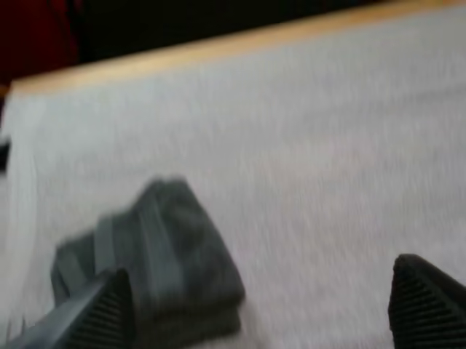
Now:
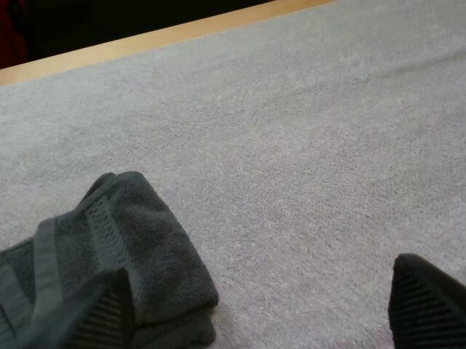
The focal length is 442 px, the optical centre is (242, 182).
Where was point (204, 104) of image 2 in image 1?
[241, 118]
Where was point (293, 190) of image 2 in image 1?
[316, 203]
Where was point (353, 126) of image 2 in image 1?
[374, 148]
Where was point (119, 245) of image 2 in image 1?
[166, 243]
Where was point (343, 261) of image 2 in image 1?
[354, 270]
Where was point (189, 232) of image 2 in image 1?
[223, 235]
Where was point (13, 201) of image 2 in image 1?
[74, 196]
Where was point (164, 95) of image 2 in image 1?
[205, 107]
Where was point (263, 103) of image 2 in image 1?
[295, 120]
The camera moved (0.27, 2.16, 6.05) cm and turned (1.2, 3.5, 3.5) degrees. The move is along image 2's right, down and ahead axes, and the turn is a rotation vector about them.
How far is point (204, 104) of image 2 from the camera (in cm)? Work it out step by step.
Match in image 1: (241, 118)
Lens distortion: small
Corrected for the turn = (241, 118) rotated by (-1.2, -3.5, -3.5) degrees = (210, 128)
Parallax in y = 128 - 104 = 24 px
Pixels from centre = 128 - 182 = -54 px
Depth = (focal length * move down - pixels from centre * move ahead) / parallax = (442 * 2.16 - (-54) * 6.05) / 24 = (954.72 - (-326.7)) / 24 = 1281.42 / 24 = 53.4 cm
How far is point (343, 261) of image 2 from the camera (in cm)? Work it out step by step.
Match in image 1: (354, 270)
Lens distortion: small
Corrected for the turn = (354, 270) rotated by (-1.2, -3.5, -3.5) degrees = (331, 272)
Parallax in x = 331 - 343 = -12 px
Pixels from centre = 331 - 242 = 89 px
Depth = (focal length * move right - pixels from centre * move ahead) / parallax = (442 * 0.27 - 89 * 6.05) / (-12) = (119.34 - 538.45) / (-12) = -419.11 / (-12) = 34.9 cm
